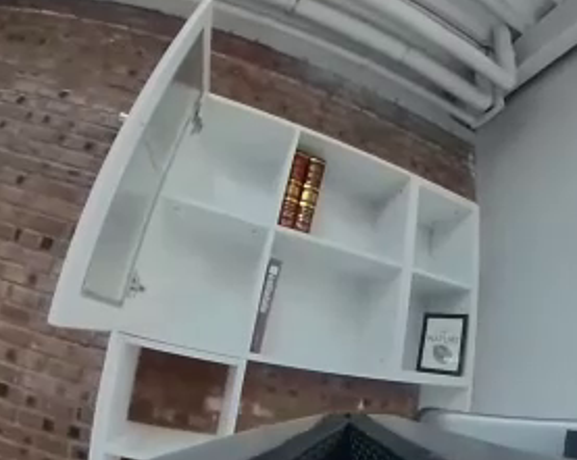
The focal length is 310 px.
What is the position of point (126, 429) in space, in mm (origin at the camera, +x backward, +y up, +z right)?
(-707, -509, -445)

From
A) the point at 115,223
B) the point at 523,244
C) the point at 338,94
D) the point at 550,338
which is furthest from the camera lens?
the point at 338,94

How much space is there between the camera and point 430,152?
1.438 meters

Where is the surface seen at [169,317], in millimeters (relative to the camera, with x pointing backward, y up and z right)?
(-855, -239, -337)

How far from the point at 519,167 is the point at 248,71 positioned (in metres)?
1.285

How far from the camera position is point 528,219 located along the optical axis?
3.601ft

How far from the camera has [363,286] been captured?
1042mm

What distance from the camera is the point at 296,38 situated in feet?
4.470

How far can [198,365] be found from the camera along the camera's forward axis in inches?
36.11

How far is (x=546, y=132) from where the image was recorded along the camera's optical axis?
3.596ft

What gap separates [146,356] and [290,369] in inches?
17.79

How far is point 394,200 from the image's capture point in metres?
1.027

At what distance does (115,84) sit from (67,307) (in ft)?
3.466

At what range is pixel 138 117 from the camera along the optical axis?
474 millimetres

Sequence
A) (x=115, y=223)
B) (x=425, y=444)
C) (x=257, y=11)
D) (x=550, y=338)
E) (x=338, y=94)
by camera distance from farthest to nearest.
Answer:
1. (x=338, y=94)
2. (x=257, y=11)
3. (x=550, y=338)
4. (x=115, y=223)
5. (x=425, y=444)

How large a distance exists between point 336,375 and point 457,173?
3.788 ft

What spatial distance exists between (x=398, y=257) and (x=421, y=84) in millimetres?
954

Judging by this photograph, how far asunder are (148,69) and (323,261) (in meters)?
1.020

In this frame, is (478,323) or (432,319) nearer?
(432,319)

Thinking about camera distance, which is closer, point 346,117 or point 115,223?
point 115,223

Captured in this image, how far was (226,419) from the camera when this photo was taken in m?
0.664

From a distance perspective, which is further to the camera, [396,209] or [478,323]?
[478,323]

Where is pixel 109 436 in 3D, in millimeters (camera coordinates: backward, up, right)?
(-573, -433, -406)
